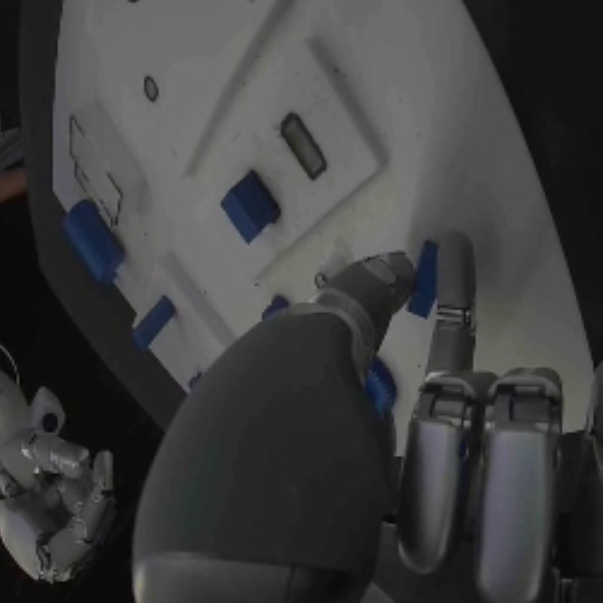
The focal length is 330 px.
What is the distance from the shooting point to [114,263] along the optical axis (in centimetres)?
29.0

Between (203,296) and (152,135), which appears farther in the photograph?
(203,296)

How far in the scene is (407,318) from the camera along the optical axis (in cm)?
16.3

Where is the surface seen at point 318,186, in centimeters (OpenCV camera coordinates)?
(0.6, -4.1, 14.3)

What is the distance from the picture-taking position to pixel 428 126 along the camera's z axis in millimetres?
111

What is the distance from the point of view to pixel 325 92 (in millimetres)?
118

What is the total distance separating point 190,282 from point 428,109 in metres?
0.202

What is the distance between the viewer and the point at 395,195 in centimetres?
13.3

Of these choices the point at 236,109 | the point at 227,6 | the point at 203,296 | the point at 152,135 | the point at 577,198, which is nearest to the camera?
the point at 577,198

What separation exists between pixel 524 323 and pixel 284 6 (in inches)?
5.97

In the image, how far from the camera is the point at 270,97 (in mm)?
132

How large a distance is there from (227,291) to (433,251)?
0.506ft

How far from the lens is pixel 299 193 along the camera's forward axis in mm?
150

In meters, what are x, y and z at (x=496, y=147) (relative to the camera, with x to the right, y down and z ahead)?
(0.068, -0.047, 0.100)

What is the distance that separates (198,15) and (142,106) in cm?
6.8

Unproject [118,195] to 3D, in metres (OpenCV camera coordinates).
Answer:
(-0.130, -0.060, 0.215)

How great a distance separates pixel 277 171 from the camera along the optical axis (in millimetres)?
150

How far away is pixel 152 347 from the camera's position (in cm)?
35.5

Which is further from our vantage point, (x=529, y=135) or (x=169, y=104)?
(x=169, y=104)

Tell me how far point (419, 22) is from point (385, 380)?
0.496ft

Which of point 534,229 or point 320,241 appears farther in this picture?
point 320,241

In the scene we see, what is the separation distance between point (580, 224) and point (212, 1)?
171 millimetres

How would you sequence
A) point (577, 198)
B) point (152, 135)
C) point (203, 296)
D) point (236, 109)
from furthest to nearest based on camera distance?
1. point (203, 296)
2. point (152, 135)
3. point (236, 109)
4. point (577, 198)
